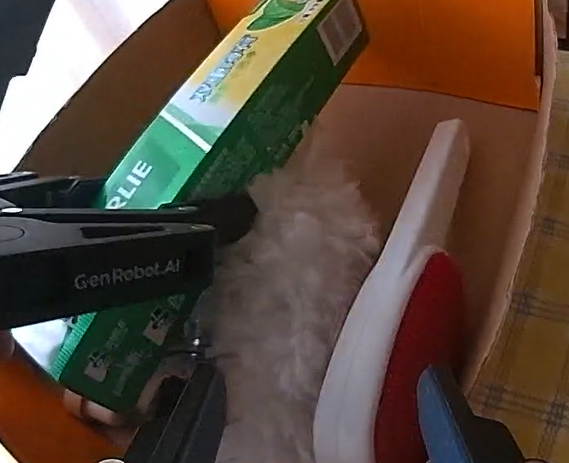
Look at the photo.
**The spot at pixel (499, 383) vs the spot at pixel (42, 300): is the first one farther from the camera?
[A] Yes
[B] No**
[A] Yes

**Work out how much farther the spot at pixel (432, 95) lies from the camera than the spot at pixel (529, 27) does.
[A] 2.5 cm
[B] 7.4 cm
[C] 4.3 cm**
[B] 7.4 cm

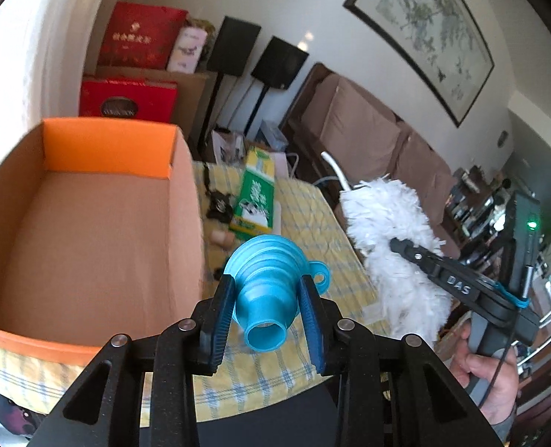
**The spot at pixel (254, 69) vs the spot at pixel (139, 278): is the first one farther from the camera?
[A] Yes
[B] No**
[A] Yes

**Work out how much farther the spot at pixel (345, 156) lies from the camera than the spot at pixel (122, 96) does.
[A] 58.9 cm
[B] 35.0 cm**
[A] 58.9 cm

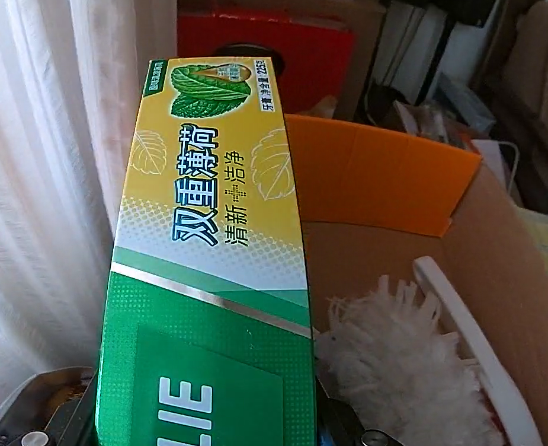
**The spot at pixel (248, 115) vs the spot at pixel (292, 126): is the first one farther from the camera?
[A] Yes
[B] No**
[B] No

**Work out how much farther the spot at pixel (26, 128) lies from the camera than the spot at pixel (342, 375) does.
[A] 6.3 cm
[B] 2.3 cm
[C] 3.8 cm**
[C] 3.8 cm

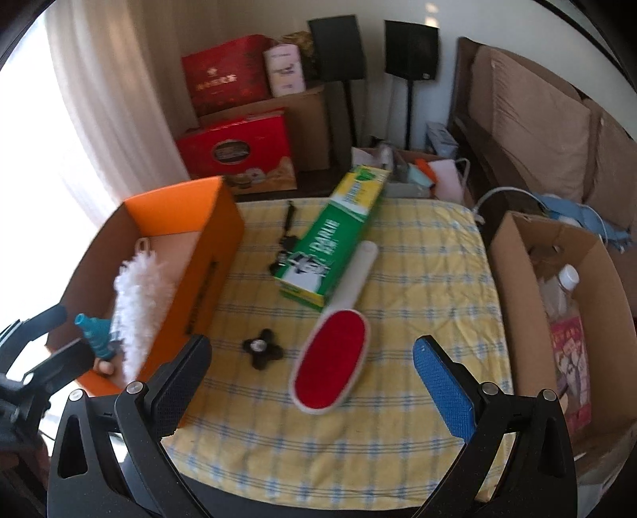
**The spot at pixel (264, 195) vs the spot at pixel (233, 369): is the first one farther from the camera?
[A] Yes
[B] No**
[A] Yes

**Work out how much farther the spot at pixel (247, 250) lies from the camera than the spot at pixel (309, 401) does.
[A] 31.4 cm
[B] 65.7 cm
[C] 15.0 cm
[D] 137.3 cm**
[C] 15.0 cm

